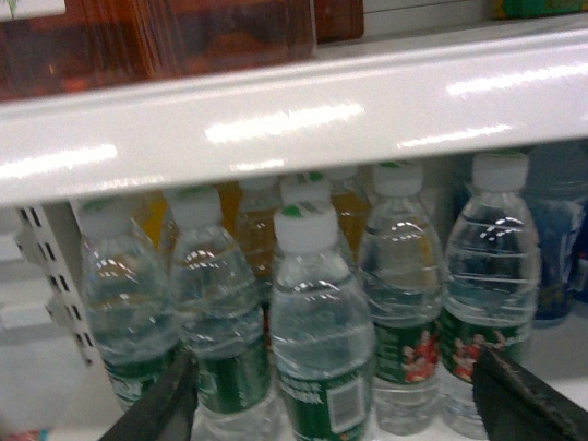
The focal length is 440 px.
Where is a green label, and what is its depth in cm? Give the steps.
Pixel: (327, 409)
Edge pixels: (288, 414), (370, 403)
Size in the image = √((370 - 288)² + (414 - 403)²) = 83 px
Actual size ≈ 4.8 cm
Distance = focal length × actual size / size in the image = 440 × 4.8 / 83 = 25.4 cm
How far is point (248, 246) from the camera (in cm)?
33.7
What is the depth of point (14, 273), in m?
0.55
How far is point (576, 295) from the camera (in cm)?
46.0
